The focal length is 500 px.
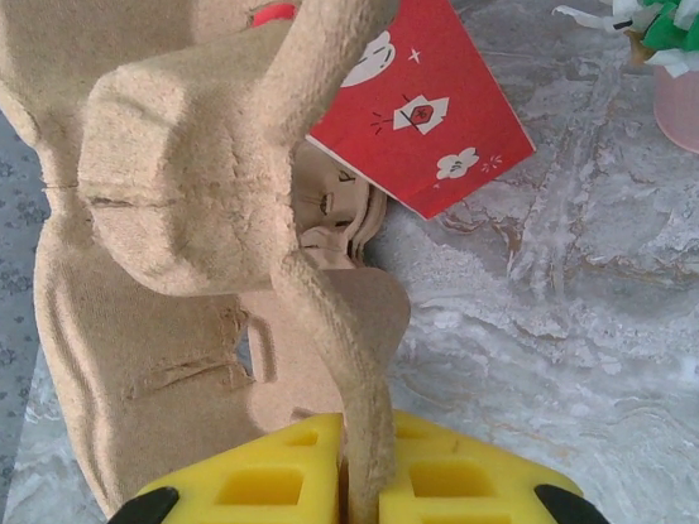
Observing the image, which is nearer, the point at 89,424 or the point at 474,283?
the point at 89,424

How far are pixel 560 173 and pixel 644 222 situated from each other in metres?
0.073

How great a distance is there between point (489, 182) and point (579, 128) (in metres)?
0.081

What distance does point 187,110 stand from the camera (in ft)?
0.219

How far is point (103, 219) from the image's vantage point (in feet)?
0.253

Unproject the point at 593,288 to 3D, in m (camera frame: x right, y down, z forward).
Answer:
(0.179, 0.019, 0.360)

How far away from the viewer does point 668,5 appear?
0.632 ft

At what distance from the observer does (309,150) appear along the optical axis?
1.503 ft

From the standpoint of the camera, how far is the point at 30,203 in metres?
0.811

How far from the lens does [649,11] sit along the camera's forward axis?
0.194 meters

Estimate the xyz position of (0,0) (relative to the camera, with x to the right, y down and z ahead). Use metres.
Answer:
(-0.066, -0.050, 0.092)

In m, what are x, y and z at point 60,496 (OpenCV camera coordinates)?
(-0.373, 0.303, 0.640)

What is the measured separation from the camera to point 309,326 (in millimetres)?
65

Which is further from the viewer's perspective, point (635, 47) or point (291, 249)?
point (635, 47)

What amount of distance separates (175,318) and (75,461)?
25.52 inches

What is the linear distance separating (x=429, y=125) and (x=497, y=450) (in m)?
0.283

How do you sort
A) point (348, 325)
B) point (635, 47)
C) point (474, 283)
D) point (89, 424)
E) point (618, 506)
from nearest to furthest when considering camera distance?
point (348, 325) → point (89, 424) → point (635, 47) → point (618, 506) → point (474, 283)

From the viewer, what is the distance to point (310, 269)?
68mm

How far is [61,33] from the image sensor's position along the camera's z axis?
100mm

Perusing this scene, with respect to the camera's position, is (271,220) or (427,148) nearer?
(271,220)

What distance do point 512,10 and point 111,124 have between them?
471mm

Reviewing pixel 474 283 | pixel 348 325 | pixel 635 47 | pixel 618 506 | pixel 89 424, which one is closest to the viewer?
pixel 348 325

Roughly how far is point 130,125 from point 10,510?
845 mm
